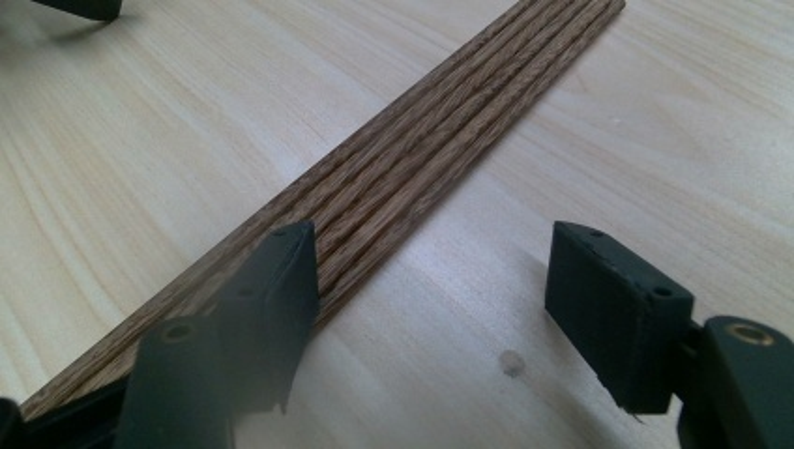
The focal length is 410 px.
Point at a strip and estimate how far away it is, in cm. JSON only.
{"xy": [441, 152], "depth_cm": 12.7}
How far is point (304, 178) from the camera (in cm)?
12.5
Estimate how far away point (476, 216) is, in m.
0.121
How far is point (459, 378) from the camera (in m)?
0.103
